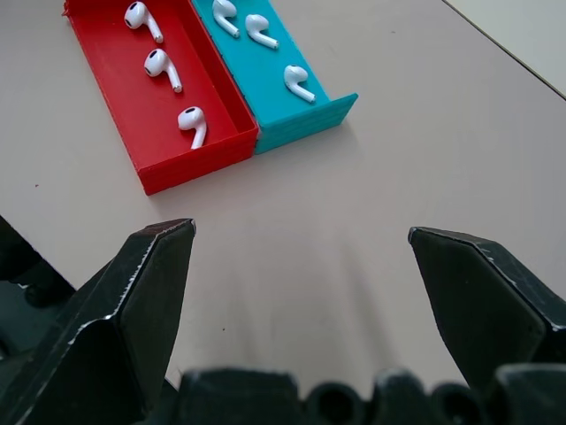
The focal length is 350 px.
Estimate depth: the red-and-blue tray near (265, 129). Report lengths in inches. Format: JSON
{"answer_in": 8.2}
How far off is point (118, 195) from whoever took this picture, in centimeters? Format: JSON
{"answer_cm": 20.8}
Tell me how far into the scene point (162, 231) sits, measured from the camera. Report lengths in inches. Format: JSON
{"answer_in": 3.1}
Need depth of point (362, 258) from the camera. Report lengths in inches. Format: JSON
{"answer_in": 8.9}
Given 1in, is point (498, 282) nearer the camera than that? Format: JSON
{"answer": false}
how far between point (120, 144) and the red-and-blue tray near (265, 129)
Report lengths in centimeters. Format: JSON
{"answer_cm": 9.2}
